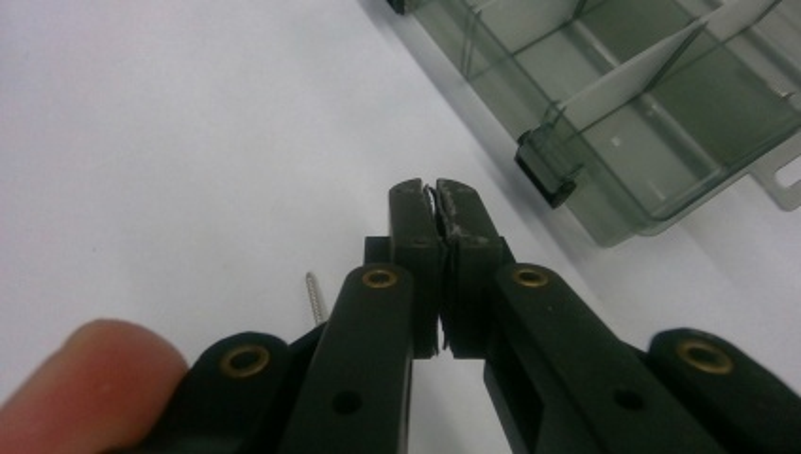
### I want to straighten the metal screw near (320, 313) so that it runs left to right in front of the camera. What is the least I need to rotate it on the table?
72°.

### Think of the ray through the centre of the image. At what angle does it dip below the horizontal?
74°.

